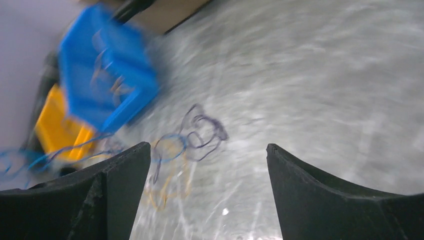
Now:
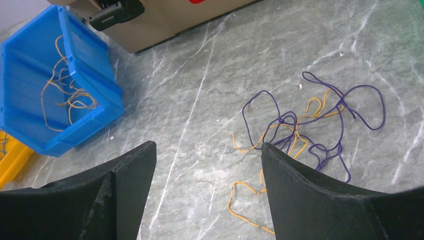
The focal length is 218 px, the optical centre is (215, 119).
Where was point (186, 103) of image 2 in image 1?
[209, 79]
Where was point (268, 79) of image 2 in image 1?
[284, 47]
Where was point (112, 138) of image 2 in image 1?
[152, 114]
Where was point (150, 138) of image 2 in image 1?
[181, 114]
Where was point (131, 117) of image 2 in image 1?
[165, 95]
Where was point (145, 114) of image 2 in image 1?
[176, 92]
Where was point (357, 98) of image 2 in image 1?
[383, 57]
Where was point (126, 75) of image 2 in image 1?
[157, 57]
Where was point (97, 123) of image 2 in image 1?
[137, 104]
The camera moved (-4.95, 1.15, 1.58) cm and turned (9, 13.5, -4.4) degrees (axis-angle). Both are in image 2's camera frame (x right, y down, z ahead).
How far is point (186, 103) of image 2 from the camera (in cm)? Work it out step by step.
Match in image 1: (209, 79)
Lens distortion: small
With the camera's turn undone = (209, 79) rotated by (-9, -13.5, 4.4) degrees = (159, 111)
Disparity in x = 159 - 186 = -27 px
Pixels from centre = 159 - 215 = -56 px
Depth = (focal length * move right - pixels from centre * move ahead) / disparity = (218 * (-4.95) - (-56) * 1.58) / (-27) = (-1079.1 - (-88.48)) / (-27) = -990.62 / (-27) = 36.7 cm
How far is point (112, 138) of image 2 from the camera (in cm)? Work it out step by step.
Match in image 1: (152, 114)
Lens distortion: small
With the camera's turn undone = (152, 114) rotated by (-9, -13.5, 4.4) degrees = (90, 142)
Disparity in x = 90 - 112 = -22 px
Pixels from centre = 90 - 215 = -125 px
Depth = (focal length * move right - pixels from centre * move ahead) / disparity = (218 * (-4.95) - (-125) * 1.58) / (-22) = (-1079.1 - (-197.5)) / (-22) = -881.6 / (-22) = 40.1 cm
